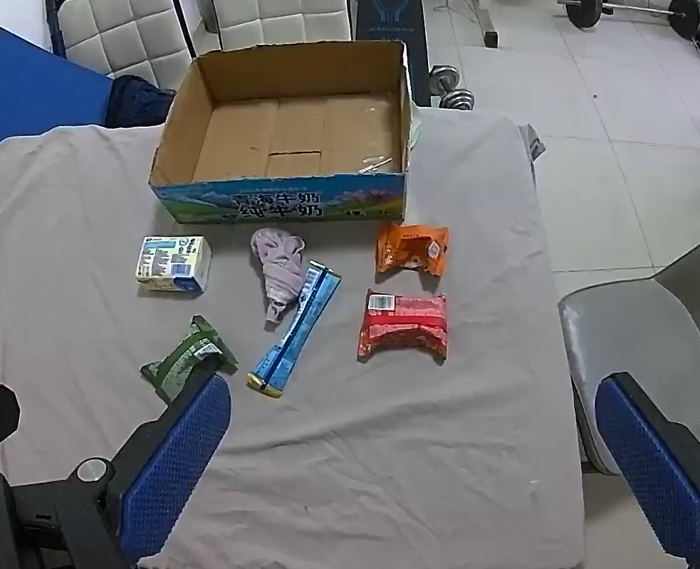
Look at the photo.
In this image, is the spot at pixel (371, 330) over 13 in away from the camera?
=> yep
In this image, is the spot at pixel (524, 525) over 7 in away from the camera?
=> yep
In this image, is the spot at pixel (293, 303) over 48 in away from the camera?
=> nope
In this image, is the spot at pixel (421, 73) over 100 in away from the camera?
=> nope
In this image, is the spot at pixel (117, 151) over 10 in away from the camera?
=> yep
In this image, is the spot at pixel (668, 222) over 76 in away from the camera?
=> nope
